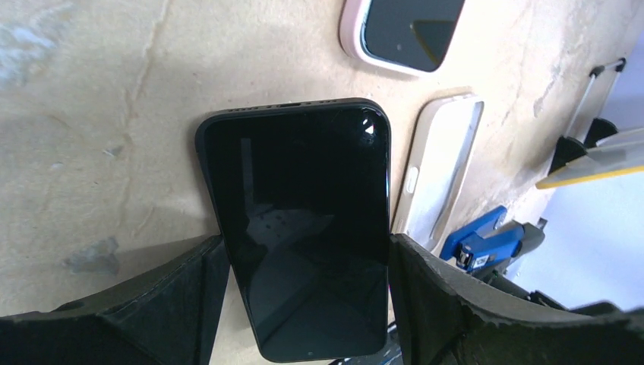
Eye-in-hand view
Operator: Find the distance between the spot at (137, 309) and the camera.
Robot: 7 cm
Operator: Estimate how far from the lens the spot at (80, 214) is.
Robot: 11 cm
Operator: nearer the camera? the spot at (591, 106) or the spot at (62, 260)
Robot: the spot at (62, 260)
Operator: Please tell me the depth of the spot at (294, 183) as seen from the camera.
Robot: 13 cm
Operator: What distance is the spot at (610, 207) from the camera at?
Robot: 62 cm
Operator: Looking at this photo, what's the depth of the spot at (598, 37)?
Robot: 40 cm
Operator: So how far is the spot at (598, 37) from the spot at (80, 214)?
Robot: 54 cm
